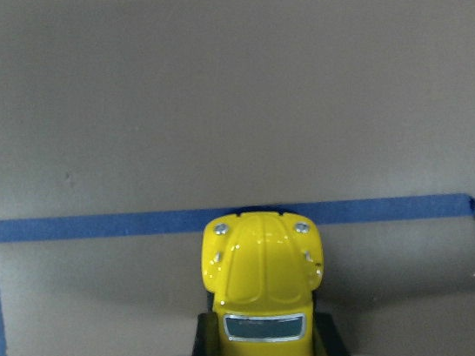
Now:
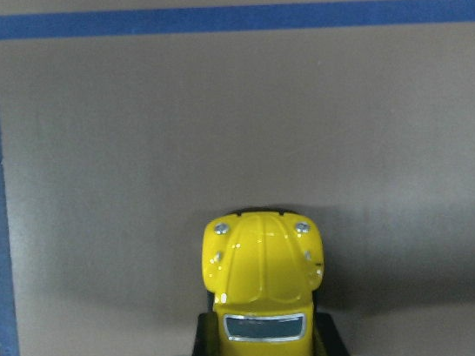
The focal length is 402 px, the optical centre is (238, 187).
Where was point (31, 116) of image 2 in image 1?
[32, 307]
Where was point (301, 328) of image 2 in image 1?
moved
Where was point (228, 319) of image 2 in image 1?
moved
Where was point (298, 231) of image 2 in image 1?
moved
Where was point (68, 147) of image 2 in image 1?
[68, 335]
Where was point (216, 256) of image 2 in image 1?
moved
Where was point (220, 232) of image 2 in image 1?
moved
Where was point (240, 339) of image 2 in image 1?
moved
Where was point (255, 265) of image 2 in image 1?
moved
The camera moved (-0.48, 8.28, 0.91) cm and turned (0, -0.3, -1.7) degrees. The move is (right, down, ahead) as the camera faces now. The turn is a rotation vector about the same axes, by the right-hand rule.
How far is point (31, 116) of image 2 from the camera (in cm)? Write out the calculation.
Match in image 1: (32, 307)
Lens distortion: small
Without the rotation = (32, 307) rotated by (0, 0.3, 1.7) degrees = (31, 301)
Disparity in y = 301 - 116 = 185 px
Pixels from centre = 301 - 187 = 114 px
Depth = (focal length × move down - pixels from centre × move ahead) / disparity = (402 × 8.28 - 114 × 0.91) / 185 = (3328.56 - 103.74) / 185 = 3224.82 / 185 = 17.4 cm
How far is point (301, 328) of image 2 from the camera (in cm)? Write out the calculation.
Match in image 1: it moved, so can't triangulate
Depth by eye ≈ 14.1 cm
